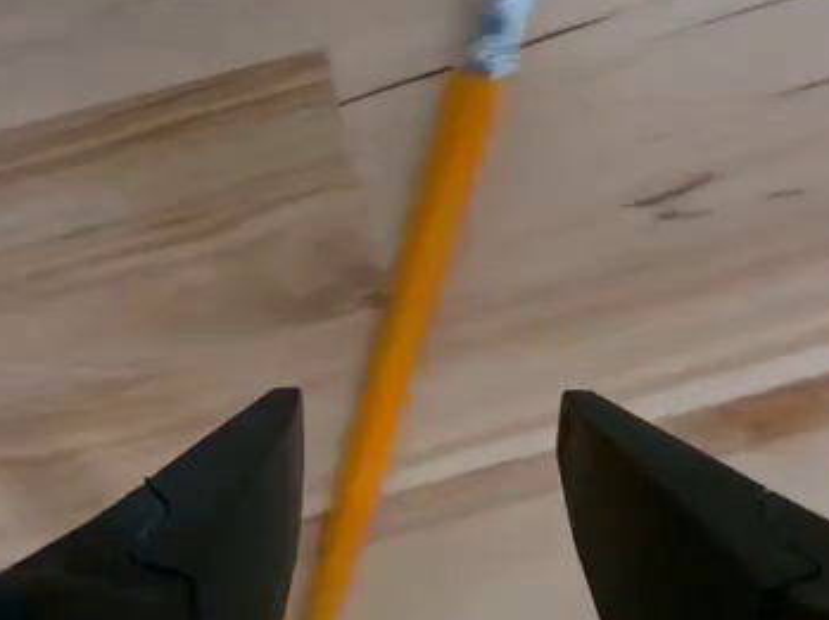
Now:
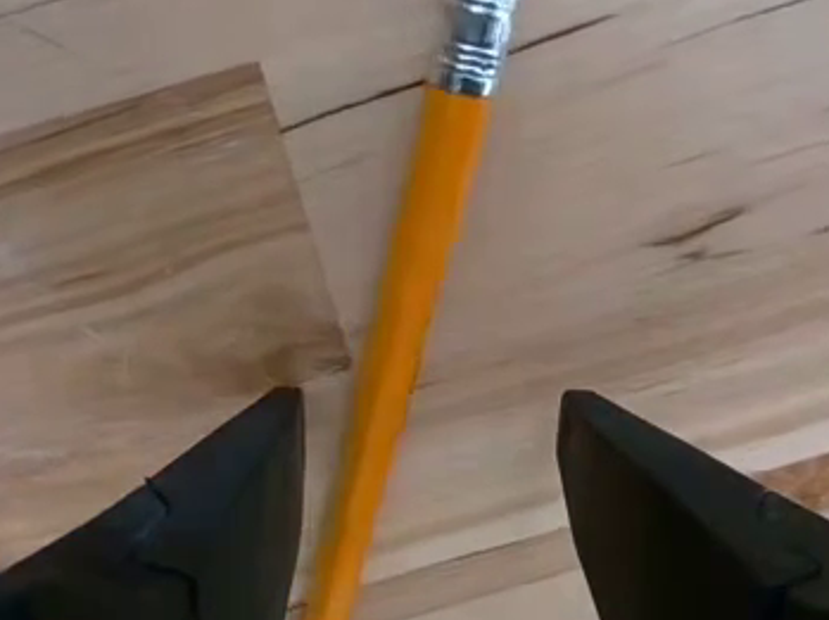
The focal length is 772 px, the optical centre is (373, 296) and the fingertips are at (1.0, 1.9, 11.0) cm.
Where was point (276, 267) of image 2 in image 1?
[332, 215]
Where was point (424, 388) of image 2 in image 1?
[441, 327]
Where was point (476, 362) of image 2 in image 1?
[486, 303]
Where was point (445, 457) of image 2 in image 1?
[456, 385]
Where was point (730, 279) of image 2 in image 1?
[699, 235]
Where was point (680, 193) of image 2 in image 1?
[658, 162]
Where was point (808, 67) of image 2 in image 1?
[763, 61]
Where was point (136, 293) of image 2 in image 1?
[217, 235]
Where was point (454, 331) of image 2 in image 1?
[470, 275]
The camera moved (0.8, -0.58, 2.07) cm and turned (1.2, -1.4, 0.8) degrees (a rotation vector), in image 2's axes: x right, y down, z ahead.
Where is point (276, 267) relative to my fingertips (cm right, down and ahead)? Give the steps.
Match in image 1: (332, 215)
Lens distortion: small
Corrected for the turn = (332, 215) rotated by (-1.2, 1.4, -0.8) degrees = (350, 232)
Disparity in x = 350 − 276 = 74 px
Pixels from centre = 350 − 373 = -23 px
Depth = (focal length × move right − pixels from centre × move ahead) / disparity = (772 × 0.8 − (-23) × 2.07) / 74 = (617.6 − (-47.61)) / 74 = 665.21 / 74 = 9.0 cm
Right of the camera = (x − centre x) × depth / focal length = (276 − 373) × 9.0 / 772 = -1.1 cm
Down from the camera = (y − centre y) × depth / focal length = (267 − 296) × 9.0 / 772 = -0.3 cm
Offset = (right, down, depth) − fingertips = (-1.1, -0.3, 9.0) − (1.0, 1.9, 11.0) = (-2.1, -2.2, -2.0) cm
Between the fingers? no
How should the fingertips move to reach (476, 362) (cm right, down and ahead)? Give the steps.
Match in image 1: (486, 303)
Lens distortion: small
Corrected for the turn = (486, 303) rotated by (-1.2, 1.4, -0.8) degrees = (506, 318)
Disparity in y = 318 − 362 = -44 px
Pixels from centre = 318 − 296 = 22 px
Depth = (focal length × move down − pixels from centre × move ahead) / disparity = (772 × (-0.58) − 22 × 2.07) / (-44) = (-447.76 − 45.54) / (-44) = -493.3 / (-44) = 11.2 cm
Right of the camera = (x − centre x) × depth / focal length = (476 − 373) × 11.2 / 772 = 1.5 cm
Down from the camera = (y − centre y) × depth / focal length = (362 − 296) × 11.2 / 772 = 1.0 cm
Offset = (right, down, depth) − fingertips = (1.5, 1.0, 11.2) − (1.0, 1.9, 11.0) = (0.5, -0.9, 0.2) cm
Between the fingers? maybe
